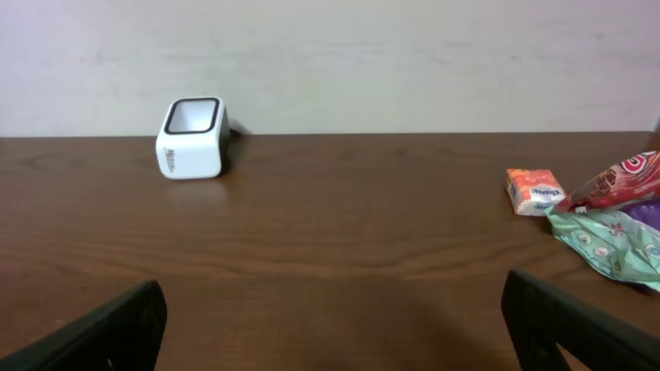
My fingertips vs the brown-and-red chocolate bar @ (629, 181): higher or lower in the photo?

lower

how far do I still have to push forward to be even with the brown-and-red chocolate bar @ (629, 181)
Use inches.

8.6 inches

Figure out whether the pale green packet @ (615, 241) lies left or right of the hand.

right

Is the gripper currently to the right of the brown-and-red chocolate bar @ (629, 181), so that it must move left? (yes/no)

no

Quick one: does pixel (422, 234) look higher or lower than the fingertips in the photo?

higher

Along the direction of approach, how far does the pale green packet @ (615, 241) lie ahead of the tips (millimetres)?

191 millimetres

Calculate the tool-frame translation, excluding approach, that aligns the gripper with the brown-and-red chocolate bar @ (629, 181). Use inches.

11.3 inches right, 2.3 inches down

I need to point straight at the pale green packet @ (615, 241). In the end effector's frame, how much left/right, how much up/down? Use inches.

10.6 inches right, 4.2 inches down

